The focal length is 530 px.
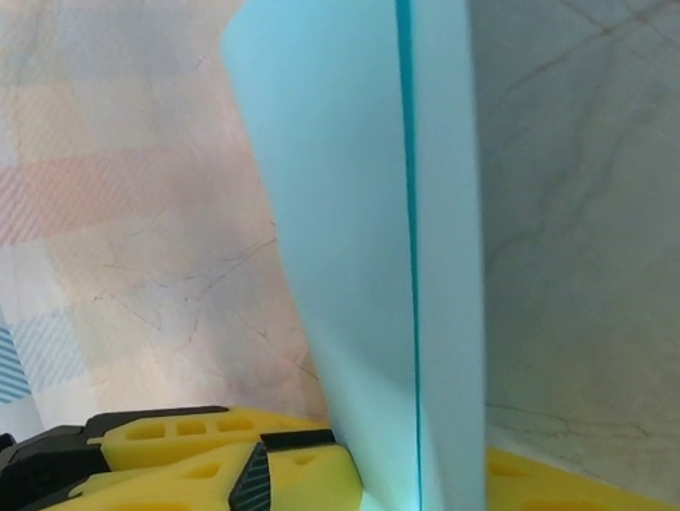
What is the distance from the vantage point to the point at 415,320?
108mm

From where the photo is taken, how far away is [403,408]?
0.391 ft

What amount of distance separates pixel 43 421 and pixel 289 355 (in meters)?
0.528

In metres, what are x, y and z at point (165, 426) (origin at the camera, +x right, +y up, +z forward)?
(-0.048, -0.047, 0.144)

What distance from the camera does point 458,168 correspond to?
93 millimetres

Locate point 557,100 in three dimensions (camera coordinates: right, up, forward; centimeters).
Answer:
(3.2, 2.3, 7.9)

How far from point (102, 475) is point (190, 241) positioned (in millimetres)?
80

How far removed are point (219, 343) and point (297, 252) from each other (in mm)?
69

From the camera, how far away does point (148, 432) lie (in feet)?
0.472

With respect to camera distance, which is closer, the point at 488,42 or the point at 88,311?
the point at 488,42

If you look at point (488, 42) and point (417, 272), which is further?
point (417, 272)

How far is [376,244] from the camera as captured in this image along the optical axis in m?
0.112

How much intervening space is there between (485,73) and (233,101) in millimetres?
75

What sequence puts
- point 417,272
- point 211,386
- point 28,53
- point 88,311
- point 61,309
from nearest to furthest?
point 417,272, point 211,386, point 28,53, point 88,311, point 61,309

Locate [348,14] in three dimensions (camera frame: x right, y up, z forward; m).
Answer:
(0.002, 0.046, 0.101)

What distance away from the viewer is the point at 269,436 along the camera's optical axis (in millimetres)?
141

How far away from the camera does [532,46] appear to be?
0.261ft

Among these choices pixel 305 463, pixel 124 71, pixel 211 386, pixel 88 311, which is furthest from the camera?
pixel 88 311

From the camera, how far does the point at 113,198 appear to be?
22.3 cm

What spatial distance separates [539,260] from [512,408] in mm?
31

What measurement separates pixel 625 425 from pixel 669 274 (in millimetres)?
27

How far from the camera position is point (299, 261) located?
0.446 feet

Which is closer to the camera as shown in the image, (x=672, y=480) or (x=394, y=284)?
(x=672, y=480)
